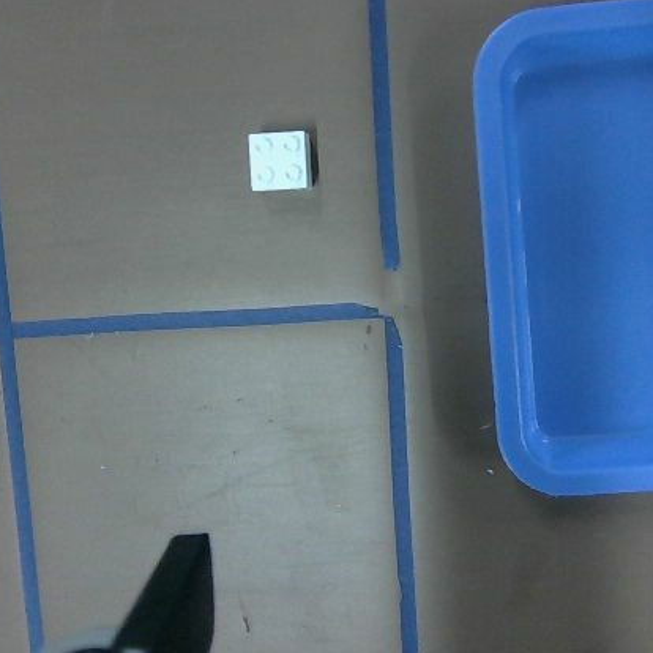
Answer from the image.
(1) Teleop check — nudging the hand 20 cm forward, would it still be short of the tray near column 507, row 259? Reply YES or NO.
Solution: YES
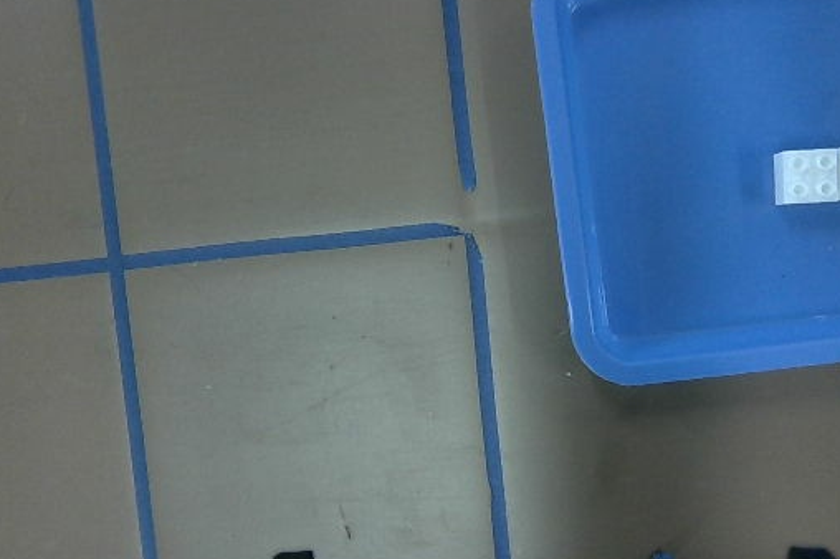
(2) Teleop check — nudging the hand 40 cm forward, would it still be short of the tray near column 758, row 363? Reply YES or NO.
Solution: NO
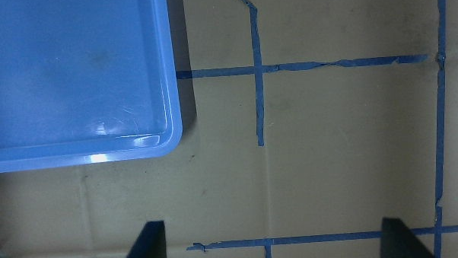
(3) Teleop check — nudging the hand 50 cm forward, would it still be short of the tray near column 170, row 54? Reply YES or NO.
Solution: NO
